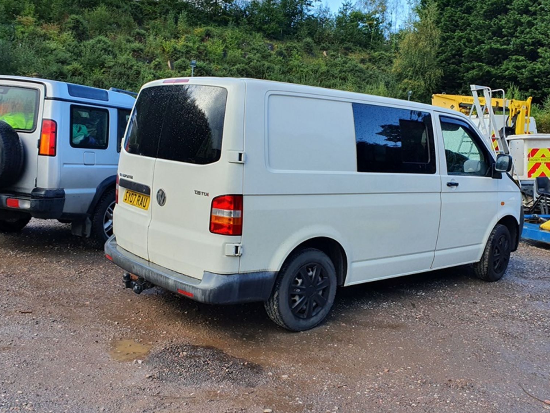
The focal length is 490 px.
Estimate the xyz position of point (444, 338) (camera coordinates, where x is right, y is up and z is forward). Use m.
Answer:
(1.43, -1.12, 4.12)

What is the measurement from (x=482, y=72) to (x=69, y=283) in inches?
1384

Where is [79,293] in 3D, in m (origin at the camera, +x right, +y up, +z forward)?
(-1.87, -0.84, 4.74)

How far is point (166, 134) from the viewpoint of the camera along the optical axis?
398 centimetres

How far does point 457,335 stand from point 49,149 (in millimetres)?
4643

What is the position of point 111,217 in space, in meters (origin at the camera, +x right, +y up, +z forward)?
(-2.11, -0.14, 6.35)

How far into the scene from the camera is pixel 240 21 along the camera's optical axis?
44.2m

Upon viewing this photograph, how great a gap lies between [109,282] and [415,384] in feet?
10.7

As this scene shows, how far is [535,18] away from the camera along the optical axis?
3313 cm

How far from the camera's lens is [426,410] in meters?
3.00

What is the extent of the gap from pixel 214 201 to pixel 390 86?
1379 inches

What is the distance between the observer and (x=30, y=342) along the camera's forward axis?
364 cm

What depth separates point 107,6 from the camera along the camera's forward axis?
38.7 meters

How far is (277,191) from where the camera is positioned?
11.9 feet

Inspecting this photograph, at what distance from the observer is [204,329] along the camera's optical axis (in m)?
4.04

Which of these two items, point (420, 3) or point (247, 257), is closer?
point (247, 257)

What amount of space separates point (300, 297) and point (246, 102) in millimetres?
1631

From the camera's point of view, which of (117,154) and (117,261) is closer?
(117,261)

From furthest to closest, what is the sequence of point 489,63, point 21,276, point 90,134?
point 489,63
point 90,134
point 21,276

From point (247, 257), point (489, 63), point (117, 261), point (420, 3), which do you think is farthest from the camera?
point (420, 3)

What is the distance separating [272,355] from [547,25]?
36.0m

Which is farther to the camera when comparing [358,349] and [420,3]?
[420,3]

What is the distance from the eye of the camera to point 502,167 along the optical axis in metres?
5.49
